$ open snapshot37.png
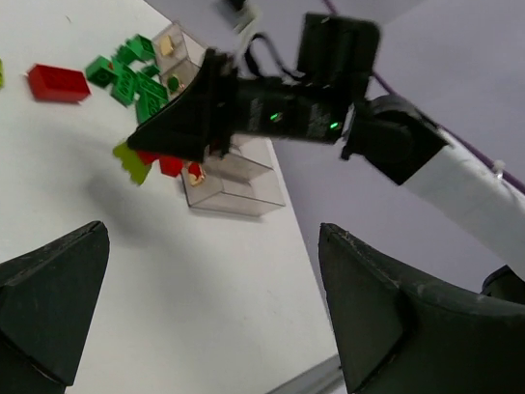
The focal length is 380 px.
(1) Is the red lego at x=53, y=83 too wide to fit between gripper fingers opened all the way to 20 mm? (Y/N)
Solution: Y
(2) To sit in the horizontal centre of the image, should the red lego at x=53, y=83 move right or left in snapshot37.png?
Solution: Right
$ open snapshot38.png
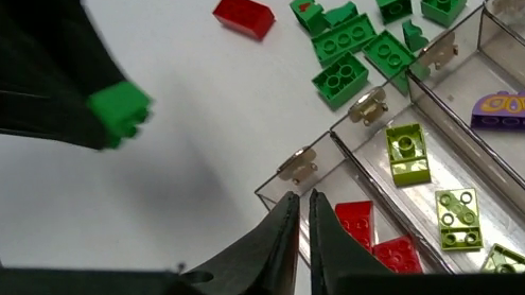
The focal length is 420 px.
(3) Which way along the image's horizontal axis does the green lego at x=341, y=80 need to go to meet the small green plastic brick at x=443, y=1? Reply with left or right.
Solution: Right
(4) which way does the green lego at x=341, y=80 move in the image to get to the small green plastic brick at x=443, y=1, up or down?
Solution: Up
